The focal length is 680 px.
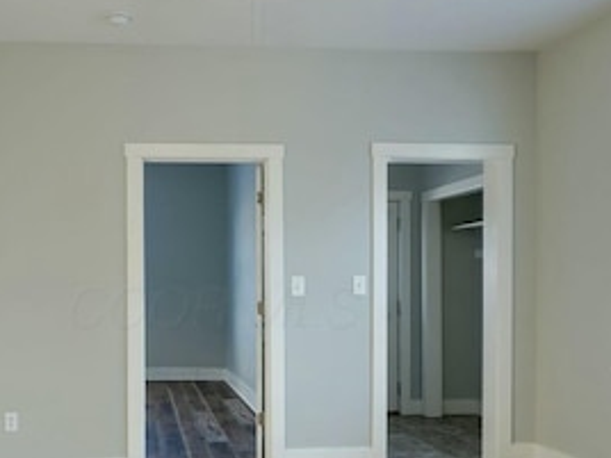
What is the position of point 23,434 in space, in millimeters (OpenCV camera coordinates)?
(-1738, 1262, 3912)

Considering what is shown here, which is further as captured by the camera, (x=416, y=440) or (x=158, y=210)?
(x=158, y=210)

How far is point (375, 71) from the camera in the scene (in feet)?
15.2

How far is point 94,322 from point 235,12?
1.98 meters

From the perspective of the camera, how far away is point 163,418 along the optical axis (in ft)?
19.9

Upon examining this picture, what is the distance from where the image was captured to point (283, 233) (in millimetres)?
4451

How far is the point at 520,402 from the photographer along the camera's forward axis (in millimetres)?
4695

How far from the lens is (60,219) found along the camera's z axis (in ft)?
13.4

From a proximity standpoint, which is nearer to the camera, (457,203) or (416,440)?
(416,440)

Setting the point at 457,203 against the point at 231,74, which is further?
the point at 457,203

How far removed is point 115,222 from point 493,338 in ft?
8.58

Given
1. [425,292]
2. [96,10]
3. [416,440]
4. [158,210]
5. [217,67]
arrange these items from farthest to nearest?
1. [158,210]
2. [425,292]
3. [416,440]
4. [217,67]
5. [96,10]

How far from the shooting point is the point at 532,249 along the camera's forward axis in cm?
481

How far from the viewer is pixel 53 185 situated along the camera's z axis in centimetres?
410

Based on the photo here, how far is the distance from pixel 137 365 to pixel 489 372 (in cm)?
237

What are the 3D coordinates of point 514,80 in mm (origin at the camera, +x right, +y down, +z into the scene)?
(1333, -945, 4855)

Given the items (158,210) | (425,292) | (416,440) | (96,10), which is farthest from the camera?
(158,210)

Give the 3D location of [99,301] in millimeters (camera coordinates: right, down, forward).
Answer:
(-1289, 454, 4092)

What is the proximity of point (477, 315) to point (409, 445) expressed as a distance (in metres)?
1.86

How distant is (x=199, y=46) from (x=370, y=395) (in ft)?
8.15

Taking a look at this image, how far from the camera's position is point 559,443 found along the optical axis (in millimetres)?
4477

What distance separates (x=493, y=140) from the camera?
480 centimetres

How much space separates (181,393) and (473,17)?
5.05m
